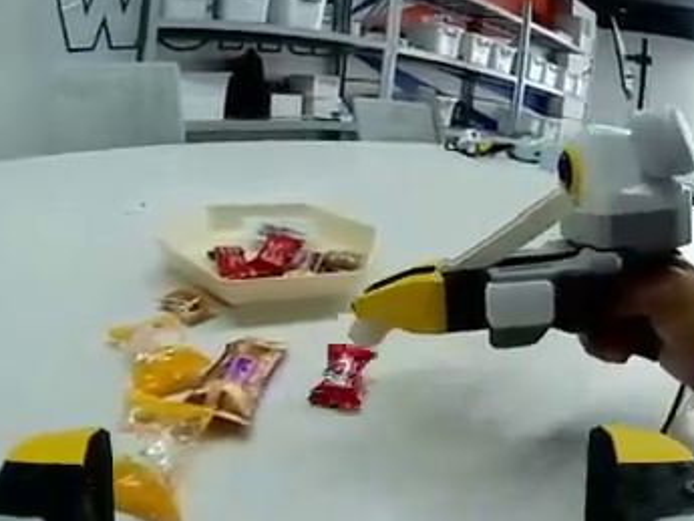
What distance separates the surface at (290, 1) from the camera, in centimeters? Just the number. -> 205.9
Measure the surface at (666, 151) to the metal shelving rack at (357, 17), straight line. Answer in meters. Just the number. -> 3.271
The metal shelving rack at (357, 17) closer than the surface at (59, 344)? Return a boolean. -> false
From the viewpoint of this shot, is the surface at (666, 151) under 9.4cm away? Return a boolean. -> false
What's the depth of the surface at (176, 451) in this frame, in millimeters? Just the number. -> 181
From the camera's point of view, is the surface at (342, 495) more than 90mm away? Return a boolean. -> true
